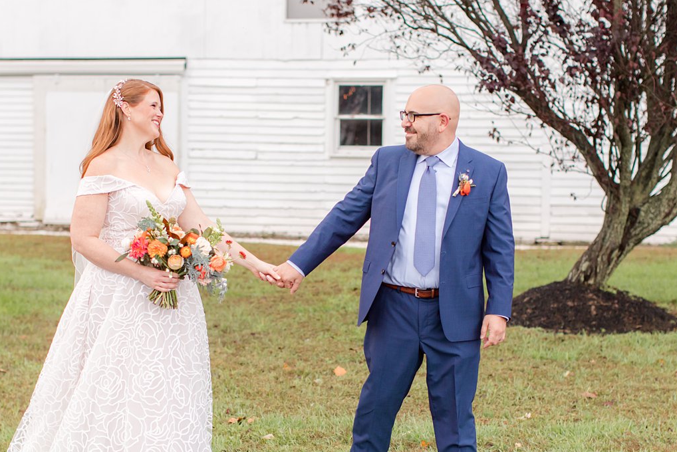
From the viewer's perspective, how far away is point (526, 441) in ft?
20.2

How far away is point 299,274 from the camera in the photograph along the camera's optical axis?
4.97 metres

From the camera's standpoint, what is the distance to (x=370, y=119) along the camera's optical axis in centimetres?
1825

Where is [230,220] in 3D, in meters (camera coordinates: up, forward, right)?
(0.11, 18.61, -2.04)

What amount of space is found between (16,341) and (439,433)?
5.46 metres

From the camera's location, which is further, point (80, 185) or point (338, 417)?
point (338, 417)

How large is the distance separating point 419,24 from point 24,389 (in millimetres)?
6485

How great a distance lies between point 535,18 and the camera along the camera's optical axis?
32.0ft

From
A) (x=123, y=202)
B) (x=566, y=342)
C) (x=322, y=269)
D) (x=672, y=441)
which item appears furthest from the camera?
(x=322, y=269)

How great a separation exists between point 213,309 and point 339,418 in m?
4.48

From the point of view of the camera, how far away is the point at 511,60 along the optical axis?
31.2 ft

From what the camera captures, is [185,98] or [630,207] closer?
[630,207]

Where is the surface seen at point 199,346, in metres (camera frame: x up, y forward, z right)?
(-0.59, 4.81, -0.68)

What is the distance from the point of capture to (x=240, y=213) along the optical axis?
18.6 m

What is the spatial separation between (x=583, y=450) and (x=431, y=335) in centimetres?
182

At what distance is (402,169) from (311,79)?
45.2ft

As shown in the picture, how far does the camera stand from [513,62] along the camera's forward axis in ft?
31.1

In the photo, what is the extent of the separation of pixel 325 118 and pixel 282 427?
12.3 metres

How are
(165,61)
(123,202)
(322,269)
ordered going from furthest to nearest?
(165,61), (322,269), (123,202)

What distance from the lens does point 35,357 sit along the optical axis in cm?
838

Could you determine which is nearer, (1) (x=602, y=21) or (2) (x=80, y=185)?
(2) (x=80, y=185)

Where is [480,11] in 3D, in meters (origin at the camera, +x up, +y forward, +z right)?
(2.31, 10.82, 1.52)

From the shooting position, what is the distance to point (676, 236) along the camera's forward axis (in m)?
17.8
